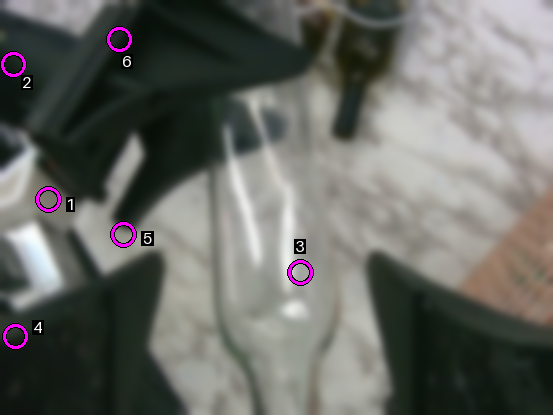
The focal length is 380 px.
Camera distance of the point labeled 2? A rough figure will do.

That's 17 centimetres.

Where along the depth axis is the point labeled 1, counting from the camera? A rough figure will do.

Maybe 18 centimetres.

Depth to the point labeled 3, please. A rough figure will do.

Its depth is about 16 centimetres.

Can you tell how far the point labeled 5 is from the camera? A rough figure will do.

The depth is 48 centimetres.

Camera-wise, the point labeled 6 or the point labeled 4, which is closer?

The point labeled 4 is in front.

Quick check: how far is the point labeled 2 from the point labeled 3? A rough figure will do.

Roughly 16 centimetres in a straight line.

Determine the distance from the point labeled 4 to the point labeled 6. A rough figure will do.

Close to 13 centimetres.

